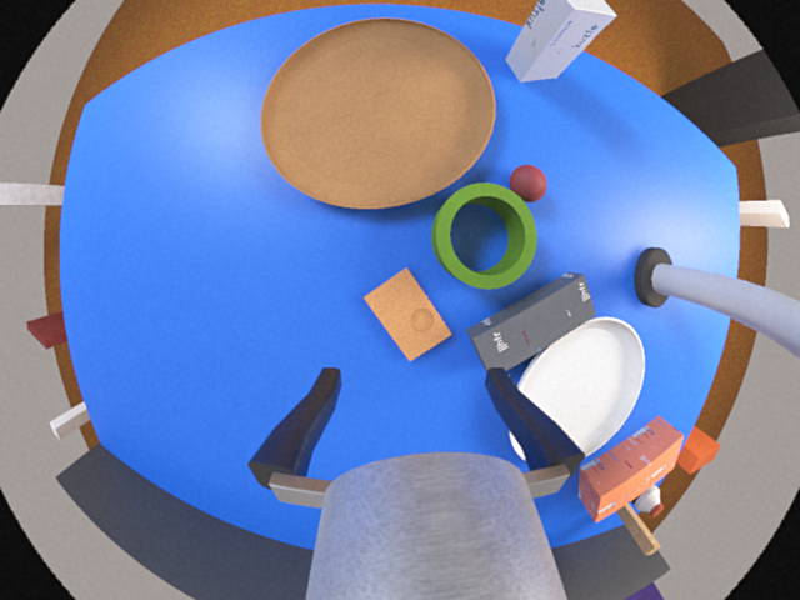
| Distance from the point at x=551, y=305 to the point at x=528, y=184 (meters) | 0.131 m |
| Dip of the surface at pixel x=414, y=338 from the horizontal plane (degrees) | 1 deg |
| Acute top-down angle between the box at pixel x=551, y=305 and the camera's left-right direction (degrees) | 28 deg |
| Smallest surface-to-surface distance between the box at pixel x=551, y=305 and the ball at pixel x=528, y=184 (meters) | 0.096 m |
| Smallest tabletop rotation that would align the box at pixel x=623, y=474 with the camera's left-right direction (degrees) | 21 deg |
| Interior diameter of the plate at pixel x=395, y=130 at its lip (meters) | 0.269 m |
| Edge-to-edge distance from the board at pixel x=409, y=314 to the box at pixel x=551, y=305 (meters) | 0.017 m |
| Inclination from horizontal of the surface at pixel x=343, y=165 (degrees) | 0 deg |
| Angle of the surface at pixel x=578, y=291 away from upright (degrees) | 90 deg |
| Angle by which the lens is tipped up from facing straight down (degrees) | 10 deg |
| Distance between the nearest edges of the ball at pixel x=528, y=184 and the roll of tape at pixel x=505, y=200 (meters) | 0.011 m |
